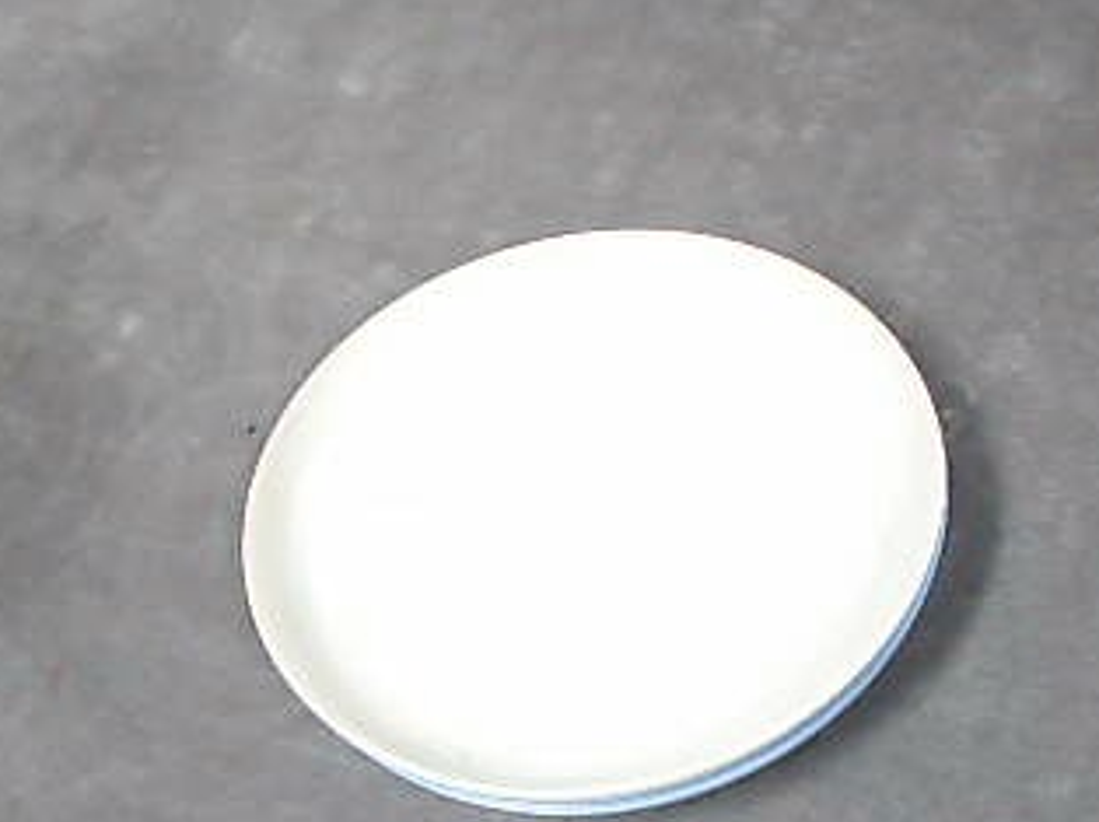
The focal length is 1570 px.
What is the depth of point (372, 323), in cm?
53.4
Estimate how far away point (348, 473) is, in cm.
51.8
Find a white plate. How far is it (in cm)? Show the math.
Location: (596, 515)
Edge pixels: (246, 522), (943, 522)
Apparent size = 943 - 246 = 697 px
True size ≈ 21.0 cm
Depth = focal length * true size / apparent size = 1570 * 21.0 / 697 = 47.3 cm
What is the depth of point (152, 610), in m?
0.526
